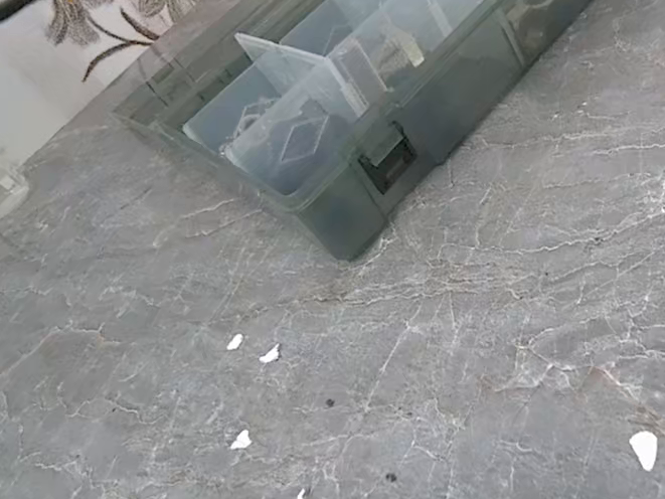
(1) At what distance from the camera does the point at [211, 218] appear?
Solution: Approximately 18.6 inches
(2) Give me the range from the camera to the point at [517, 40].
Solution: Approximately 14.4 inches
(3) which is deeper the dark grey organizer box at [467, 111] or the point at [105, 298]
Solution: The point at [105, 298]
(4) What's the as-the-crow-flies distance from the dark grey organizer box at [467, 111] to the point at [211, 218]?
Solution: Approximately 7.5 inches
